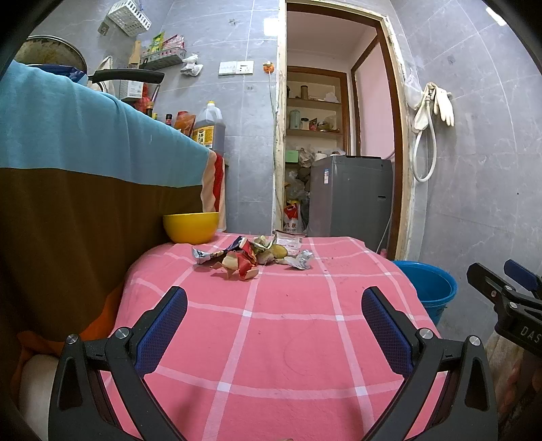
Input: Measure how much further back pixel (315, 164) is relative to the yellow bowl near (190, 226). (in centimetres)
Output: 120.7 cm
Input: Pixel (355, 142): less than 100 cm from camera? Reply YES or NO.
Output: NO
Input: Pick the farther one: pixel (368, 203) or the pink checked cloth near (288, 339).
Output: pixel (368, 203)
